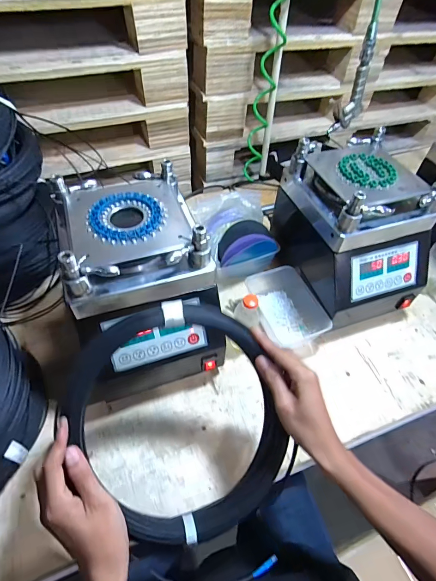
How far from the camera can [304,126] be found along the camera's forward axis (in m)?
1.073

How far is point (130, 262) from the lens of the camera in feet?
1.525

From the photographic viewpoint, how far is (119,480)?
0.518m

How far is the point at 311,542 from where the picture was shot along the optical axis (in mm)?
533

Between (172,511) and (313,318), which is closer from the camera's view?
(172,511)

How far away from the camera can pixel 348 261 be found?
0.587m

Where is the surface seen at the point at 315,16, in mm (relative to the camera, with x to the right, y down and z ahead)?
(293, -822, 985)

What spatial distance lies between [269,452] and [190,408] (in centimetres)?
19.3

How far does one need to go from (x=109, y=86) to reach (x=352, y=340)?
37.69 inches

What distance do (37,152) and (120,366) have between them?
1.564 ft

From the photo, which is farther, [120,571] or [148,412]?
[148,412]

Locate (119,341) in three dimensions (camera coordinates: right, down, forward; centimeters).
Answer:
(-12.9, 6.6, 42.9)

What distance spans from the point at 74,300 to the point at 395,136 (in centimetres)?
153.4

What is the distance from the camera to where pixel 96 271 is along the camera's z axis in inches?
16.95

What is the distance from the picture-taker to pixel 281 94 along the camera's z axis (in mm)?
1009

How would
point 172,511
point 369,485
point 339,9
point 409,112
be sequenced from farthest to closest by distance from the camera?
point 409,112 → point 339,9 → point 172,511 → point 369,485

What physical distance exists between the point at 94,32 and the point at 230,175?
0.639 meters

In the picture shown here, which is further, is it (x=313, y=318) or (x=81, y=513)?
(x=313, y=318)

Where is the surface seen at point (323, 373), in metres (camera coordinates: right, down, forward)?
(0.213, 0.167, 0.659)

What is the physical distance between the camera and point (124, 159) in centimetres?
94.7

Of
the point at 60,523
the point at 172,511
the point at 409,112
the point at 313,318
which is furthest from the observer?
the point at 409,112

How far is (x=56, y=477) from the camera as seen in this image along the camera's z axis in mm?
339

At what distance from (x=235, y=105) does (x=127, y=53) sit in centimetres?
32.2
